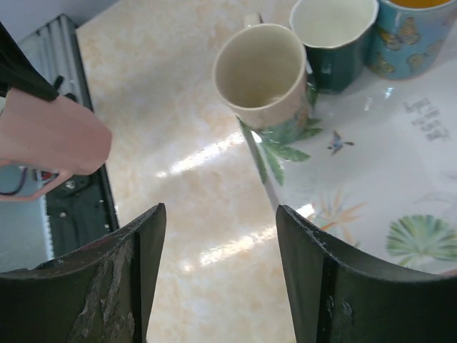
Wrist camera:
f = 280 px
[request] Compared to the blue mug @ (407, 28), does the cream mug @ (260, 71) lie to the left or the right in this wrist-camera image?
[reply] left
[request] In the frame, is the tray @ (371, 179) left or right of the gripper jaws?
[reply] right
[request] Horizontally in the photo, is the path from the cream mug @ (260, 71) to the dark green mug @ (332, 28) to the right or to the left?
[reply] right
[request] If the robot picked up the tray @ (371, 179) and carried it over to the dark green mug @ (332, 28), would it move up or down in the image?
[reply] up
